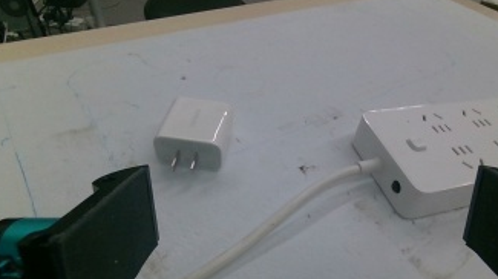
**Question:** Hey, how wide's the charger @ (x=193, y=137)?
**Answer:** Something like 46 millimetres.

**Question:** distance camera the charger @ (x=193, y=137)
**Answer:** It's roughly 224 millimetres from the lens.

